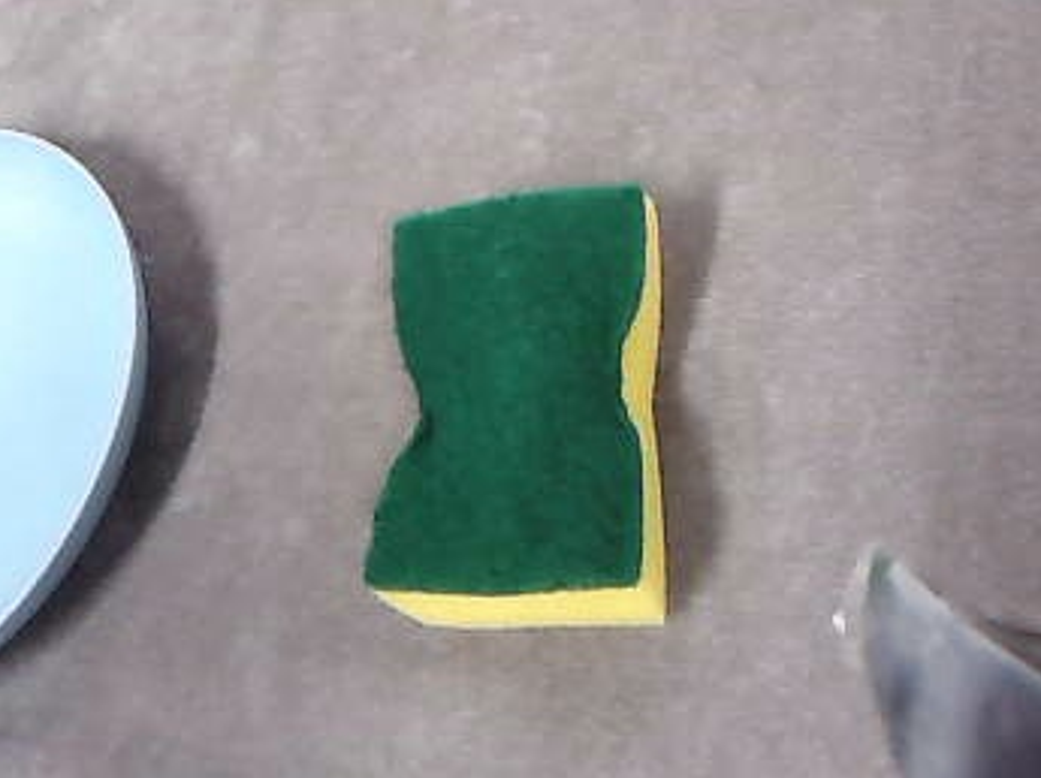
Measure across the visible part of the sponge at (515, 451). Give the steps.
Actual span ~ 10.2 cm
Edge pixels: (515, 194), (515, 625)
Apparent span = 625 - 194 = 431 px
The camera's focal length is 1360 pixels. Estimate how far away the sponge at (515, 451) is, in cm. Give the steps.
Distance from the camera = focal length * actual span / apparent span = 1360 * 10.2 / 431 = 32.2 cm
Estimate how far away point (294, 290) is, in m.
0.397
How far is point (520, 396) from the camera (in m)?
0.311
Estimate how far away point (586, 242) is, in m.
0.318
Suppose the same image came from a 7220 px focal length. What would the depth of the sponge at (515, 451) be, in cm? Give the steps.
Distance from the camera = focal length * actual span / apparent span = 7220 * 10.2 / 431 = 170.9 cm
